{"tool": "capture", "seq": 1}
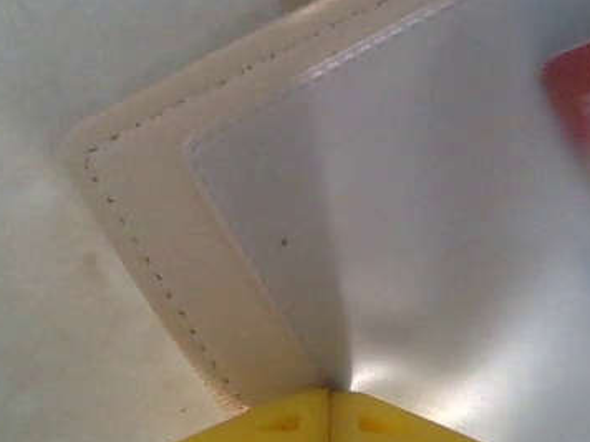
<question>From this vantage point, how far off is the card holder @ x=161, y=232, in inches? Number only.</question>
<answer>3.4</answer>
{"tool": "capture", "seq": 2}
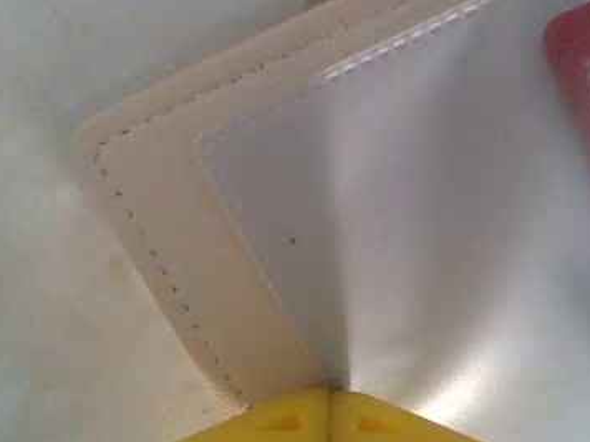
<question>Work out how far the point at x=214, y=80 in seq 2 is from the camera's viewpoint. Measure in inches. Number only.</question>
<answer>3.2</answer>
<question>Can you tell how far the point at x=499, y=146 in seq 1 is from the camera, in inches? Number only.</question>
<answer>3.2</answer>
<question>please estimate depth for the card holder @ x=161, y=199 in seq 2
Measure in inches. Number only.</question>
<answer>3.4</answer>
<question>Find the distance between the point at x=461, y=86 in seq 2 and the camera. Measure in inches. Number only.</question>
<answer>3.2</answer>
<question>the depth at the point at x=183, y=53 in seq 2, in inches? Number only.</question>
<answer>3.2</answer>
